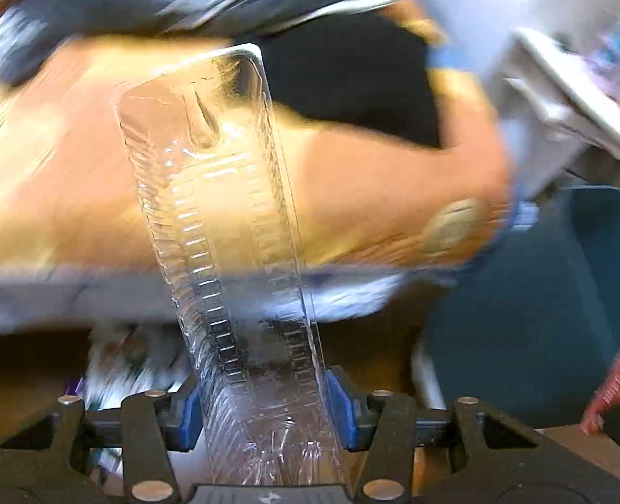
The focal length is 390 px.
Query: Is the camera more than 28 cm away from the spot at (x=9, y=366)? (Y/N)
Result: Y
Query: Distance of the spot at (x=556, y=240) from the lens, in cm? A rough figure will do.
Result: 28 cm
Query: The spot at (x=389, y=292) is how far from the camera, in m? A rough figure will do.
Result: 0.40 m
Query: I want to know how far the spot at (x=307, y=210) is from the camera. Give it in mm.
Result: 313 mm
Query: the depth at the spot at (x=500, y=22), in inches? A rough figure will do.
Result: 26 in
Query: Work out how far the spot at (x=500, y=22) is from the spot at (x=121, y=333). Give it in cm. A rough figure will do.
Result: 93 cm
